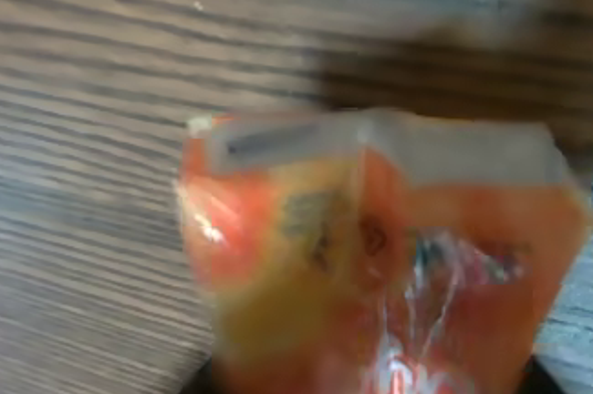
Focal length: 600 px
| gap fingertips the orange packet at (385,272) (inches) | 1.1 |
